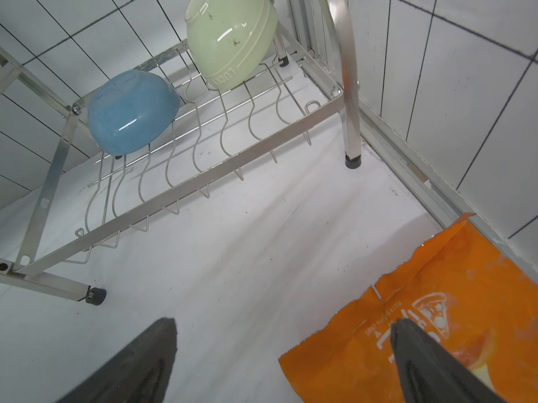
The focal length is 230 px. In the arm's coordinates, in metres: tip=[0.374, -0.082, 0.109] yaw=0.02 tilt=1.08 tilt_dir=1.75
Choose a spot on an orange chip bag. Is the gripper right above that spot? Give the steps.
Orange chip bag: at (477, 296)
Where the gripper would land: (312, 342)
Offset right in the picture ≈ 0.101 m
Offset up in the picture ≈ 0.022 m
Picture right, in the arm's axes = (cos(yaw), sin(yaw)) = (cos(0.02), sin(0.02)) = (1.000, 0.020)
Picture up, in the arm's axes = (-sin(yaw), cos(yaw)) = (-0.020, 1.000)
Move = offset right × picture right + offset up × picture up = 0.101 × (1.000, 0.020) + 0.022 × (-0.020, 1.000) = (0.101, 0.024) m
New position = tip + move = (0.374, -0.082) + (0.101, 0.024) = (0.475, -0.058) m
Distance to move = √(0.101² + 0.024²) = 0.104 m
Lined up (within 0.02 m)? 0.104 ≥ 0.02, so no
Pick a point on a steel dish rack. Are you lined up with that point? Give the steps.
Steel dish rack: at (216, 167)
Where the gripper would land: (312, 342)
Offset right in the picture ≈ -0.062 m
Offset up in the picture ≈ 0.107 m
Picture right, in the arm's axes = (cos(yaw), sin(yaw)) = (cos(0.02), sin(0.02)) = (1.000, 0.020)
Picture up, in the arm's axes = (-sin(yaw), cos(yaw)) = (-0.020, 1.000)
Move = offset right × picture right + offset up × picture up = -0.062 × (1.000, 0.020) + 0.107 × (-0.020, 1.000) = (-0.064, 0.106) m
New position = tip + move = (0.374, -0.082) + (-0.064, 0.106) = (0.310, 0.024) m
Distance to move = √((-0.064)² + 0.106²) = 0.124 m
Lined up (within 0.02 m)? 0.124 ≥ 0.02, so no
